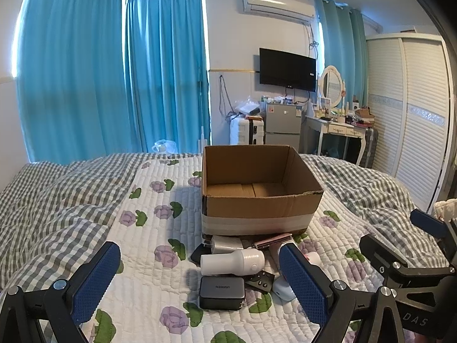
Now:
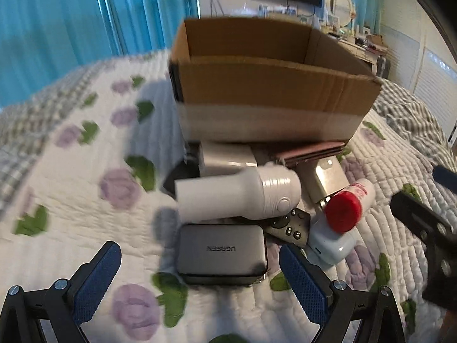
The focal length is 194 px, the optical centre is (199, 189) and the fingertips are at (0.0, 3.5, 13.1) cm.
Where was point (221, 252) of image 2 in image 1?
[222, 288]
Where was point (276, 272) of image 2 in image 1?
[252, 304]
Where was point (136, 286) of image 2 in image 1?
[174, 307]
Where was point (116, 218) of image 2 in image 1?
[164, 272]
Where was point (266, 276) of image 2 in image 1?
[246, 305]
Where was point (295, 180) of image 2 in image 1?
[261, 255]
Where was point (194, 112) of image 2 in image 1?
[211, 220]
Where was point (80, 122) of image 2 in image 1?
[133, 210]
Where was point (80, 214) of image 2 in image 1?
[142, 267]
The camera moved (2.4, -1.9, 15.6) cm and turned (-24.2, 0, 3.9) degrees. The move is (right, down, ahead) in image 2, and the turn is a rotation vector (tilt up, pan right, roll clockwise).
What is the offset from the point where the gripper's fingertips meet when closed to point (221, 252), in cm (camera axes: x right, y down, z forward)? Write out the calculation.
Same point in image 1: (222, 288)
Lens distortion: too large to triangulate
Depth ≈ 12.9 cm
Right of the camera ≈ 1.6 cm
Down from the camera ≈ 4.4 cm
From the fingertips = (right, down, depth) − fingertips = (1.6, 4.4, 12.9) − (0.0, 3.5, 13.1) = (1.6, 0.9, -0.2) cm
Would the fingertips close on that exact spot? yes
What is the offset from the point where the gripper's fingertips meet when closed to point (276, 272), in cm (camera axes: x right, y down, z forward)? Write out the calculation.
Same point in image 1: (252, 304)
Lens distortion: too large to triangulate
Depth ≈ 14.4 cm
Right of the camera ≈ 6.6 cm
Down from the camera ≈ 7.1 cm
From the fingertips = (right, down, depth) − fingertips = (6.6, 7.1, 14.4) − (0.0, 3.5, 13.1) = (6.6, 3.6, 1.3) cm
Would the fingertips close on that exact spot? no
